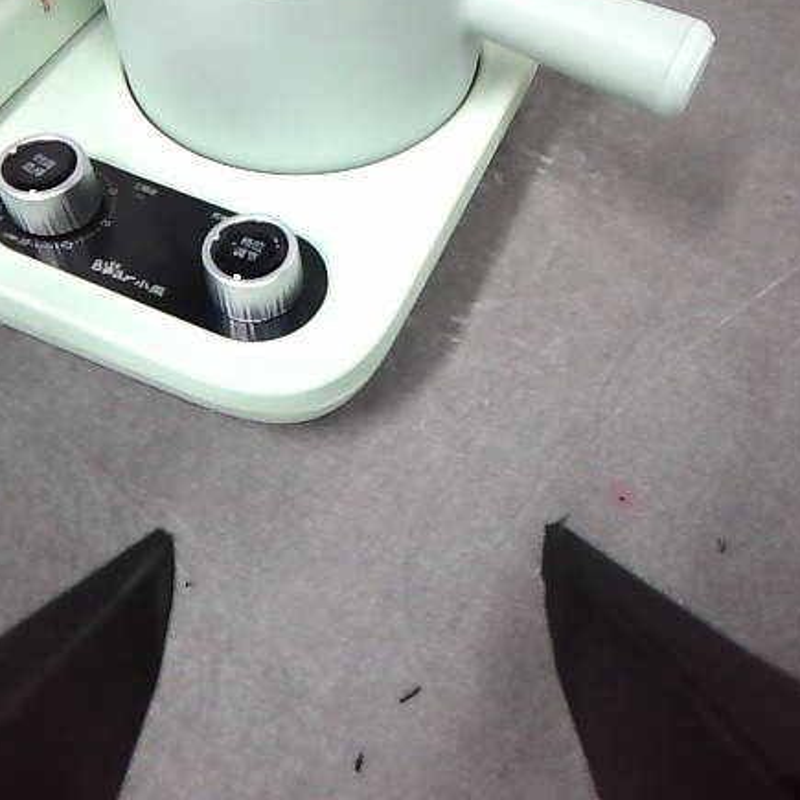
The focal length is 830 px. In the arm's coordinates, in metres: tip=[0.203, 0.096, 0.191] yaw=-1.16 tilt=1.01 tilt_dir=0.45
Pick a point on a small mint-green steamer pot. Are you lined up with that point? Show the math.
Small mint-green steamer pot: pixel (328, 65)
Where the gripper would land, going straight down: (383, 775)
Error right in the image ≈ -0.014 m
Error up in the image ≈ 0.197 m
Image right, in the arm's axes = (cos(yaw), sin(yaw)) = (cos(-1.16), sin(-1.16)) = (0.399, -0.917)
Image up, in the arm's axes = (-sin(yaw), cos(yaw)) = (0.917, 0.399)
Move = error right × image right + error up × image up = -0.014 × (0.399, -0.917) + 0.197 × (0.917, 0.399) = (0.175, 0.091) m
New position = tip + move = (0.203, 0.096) + (0.175, 0.091) = (0.378, 0.187) m
Distance to move = √(0.175² + 0.091²) = 0.197 m
Lined up (within 0.02 m)? 0.197 ≥ 0.02, so no
